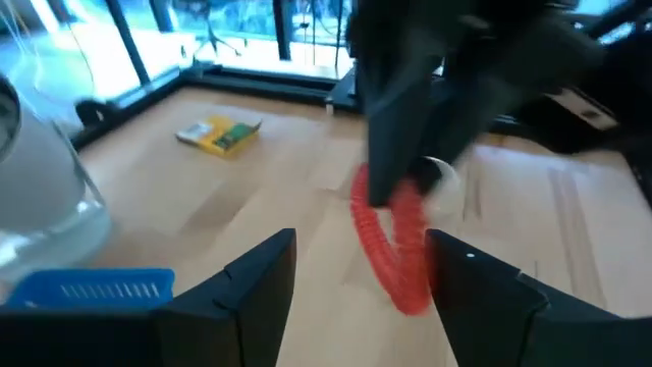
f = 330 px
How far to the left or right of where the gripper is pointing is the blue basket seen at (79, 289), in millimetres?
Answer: 202 millimetres left
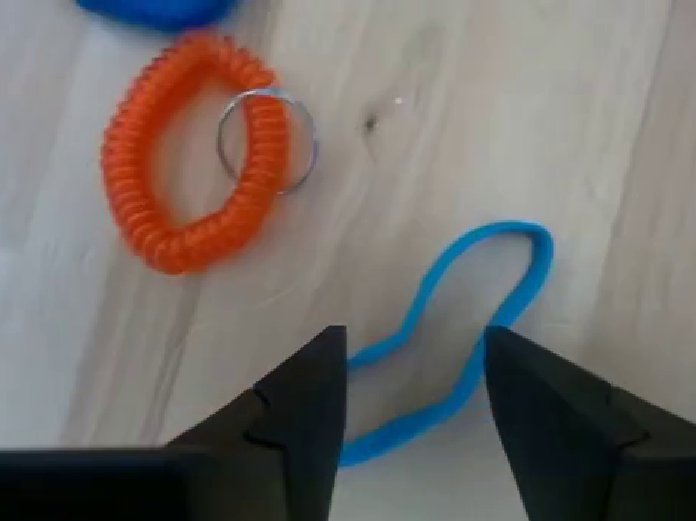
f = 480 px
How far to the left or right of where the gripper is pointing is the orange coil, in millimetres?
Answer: 52 millimetres left
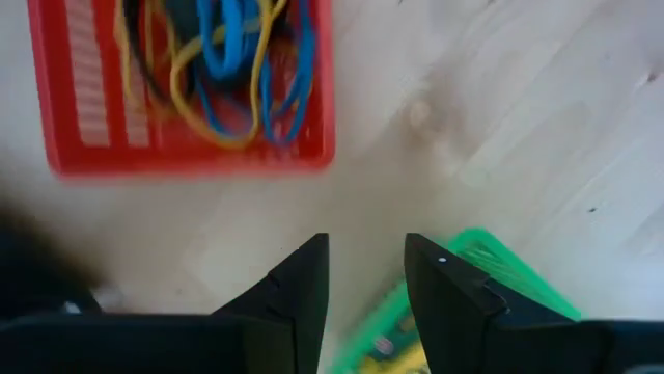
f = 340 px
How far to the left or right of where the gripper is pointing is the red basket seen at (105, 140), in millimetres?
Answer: 116 millimetres left
